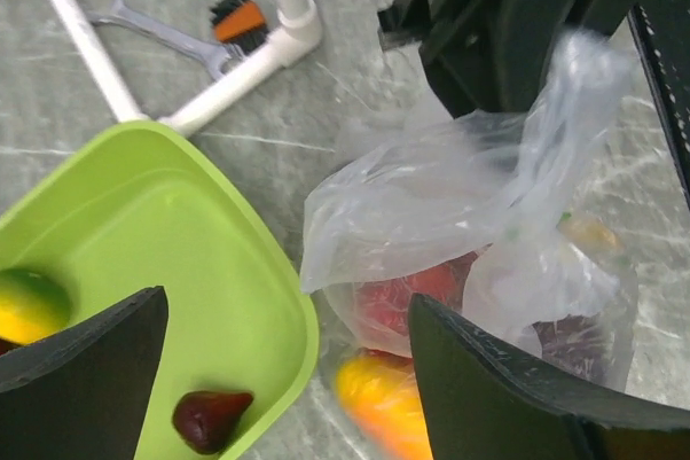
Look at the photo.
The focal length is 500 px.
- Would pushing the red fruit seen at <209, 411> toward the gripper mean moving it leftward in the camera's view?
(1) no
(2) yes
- 1
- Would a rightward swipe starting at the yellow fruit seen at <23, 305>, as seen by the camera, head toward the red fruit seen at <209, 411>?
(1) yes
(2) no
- 1
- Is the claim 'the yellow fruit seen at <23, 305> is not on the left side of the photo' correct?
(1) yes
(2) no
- 2
